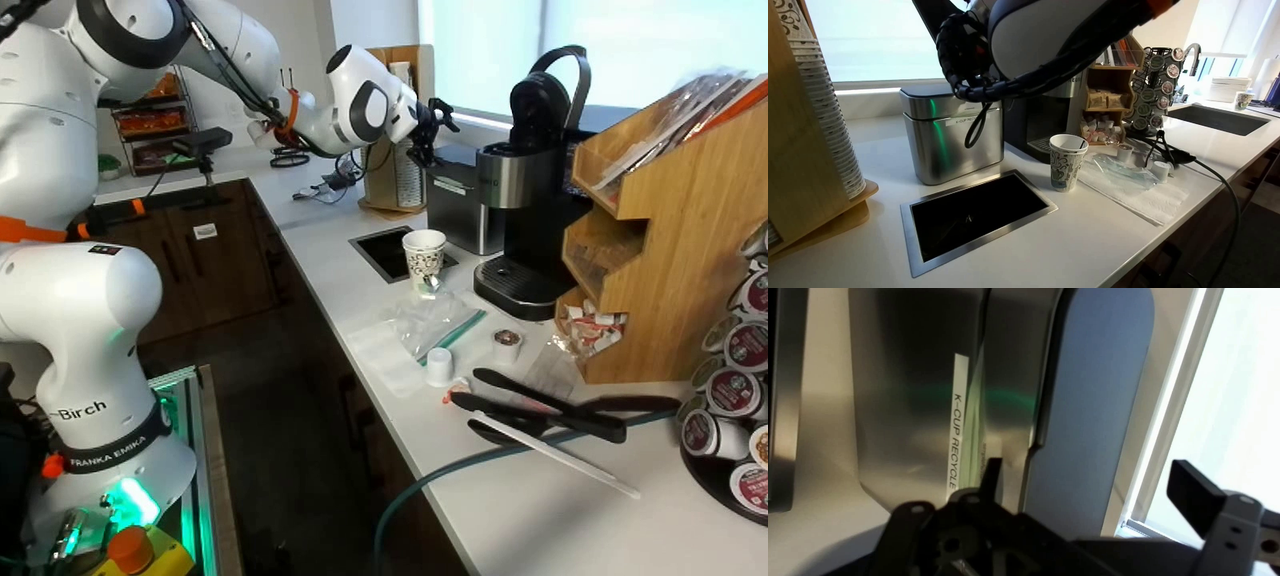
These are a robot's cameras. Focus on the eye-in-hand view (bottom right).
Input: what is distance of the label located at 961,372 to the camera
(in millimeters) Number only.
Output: 188
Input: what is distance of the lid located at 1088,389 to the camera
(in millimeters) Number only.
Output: 178
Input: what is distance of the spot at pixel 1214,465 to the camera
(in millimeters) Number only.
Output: 759
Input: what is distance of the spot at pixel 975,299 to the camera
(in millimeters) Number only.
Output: 167
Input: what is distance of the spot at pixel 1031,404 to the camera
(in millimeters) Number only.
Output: 155
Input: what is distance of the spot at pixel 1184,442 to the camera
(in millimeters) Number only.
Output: 792
